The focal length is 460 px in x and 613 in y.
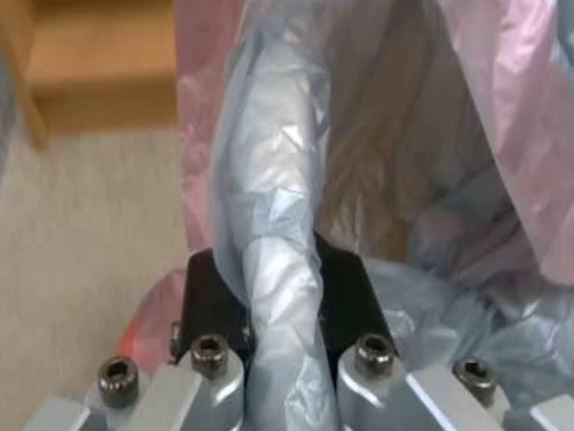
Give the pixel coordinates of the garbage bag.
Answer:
(284,300)

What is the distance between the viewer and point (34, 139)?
17.59 inches

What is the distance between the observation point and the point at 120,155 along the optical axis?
468 millimetres

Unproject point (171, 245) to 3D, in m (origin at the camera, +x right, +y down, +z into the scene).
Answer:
(-0.110, 0.021, 0.426)

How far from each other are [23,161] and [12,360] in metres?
0.173

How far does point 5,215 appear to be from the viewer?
418 millimetres

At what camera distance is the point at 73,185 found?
1.455 feet

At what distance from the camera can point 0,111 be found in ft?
1.587

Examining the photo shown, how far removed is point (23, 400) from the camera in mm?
339

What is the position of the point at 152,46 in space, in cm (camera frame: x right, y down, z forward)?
(-14.1, -13.3, 46.7)

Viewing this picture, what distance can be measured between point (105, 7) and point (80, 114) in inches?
3.96

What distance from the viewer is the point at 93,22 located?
471 millimetres

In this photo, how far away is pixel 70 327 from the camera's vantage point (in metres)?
0.373

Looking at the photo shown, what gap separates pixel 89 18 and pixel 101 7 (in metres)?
0.021
